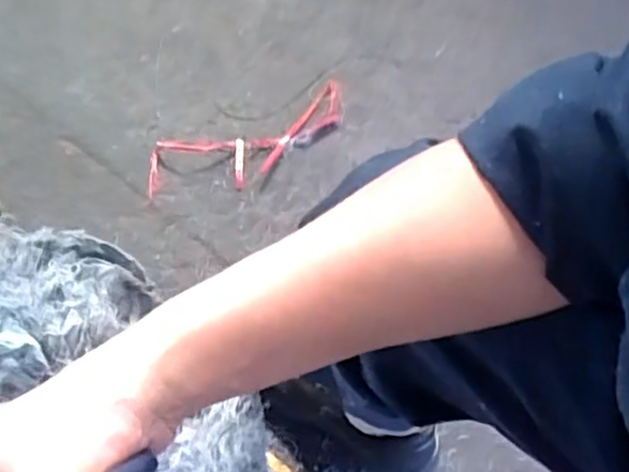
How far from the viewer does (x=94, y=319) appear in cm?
65.1

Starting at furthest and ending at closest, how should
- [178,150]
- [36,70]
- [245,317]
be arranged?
[36,70] > [178,150] > [245,317]

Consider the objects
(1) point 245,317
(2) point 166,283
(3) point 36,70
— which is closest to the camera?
(1) point 245,317

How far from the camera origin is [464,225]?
1.009 feet

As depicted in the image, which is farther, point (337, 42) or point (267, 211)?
point (337, 42)

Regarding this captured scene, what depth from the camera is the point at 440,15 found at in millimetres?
1184

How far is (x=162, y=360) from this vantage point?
284mm

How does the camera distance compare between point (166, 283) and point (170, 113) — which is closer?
point (166, 283)

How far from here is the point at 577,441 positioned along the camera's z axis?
0.377 m

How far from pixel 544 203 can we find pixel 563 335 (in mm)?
79

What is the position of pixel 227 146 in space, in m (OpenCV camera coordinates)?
(-0.126, -0.130, 1.003)

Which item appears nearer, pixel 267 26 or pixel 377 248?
pixel 377 248

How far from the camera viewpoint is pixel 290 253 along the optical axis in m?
0.315

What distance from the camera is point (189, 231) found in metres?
0.938

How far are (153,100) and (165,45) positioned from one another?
0.130m

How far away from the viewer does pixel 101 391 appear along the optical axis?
0.914ft

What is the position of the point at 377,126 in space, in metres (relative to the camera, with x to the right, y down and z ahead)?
(0.093, -0.162, 1.047)

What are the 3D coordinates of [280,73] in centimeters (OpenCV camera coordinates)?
(-5.5, -25.7, 110.0)

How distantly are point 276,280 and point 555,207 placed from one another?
0.395ft

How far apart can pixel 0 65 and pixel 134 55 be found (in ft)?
0.702

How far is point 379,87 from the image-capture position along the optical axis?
108.8cm

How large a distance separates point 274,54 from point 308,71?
0.066m

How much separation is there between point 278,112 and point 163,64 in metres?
0.207
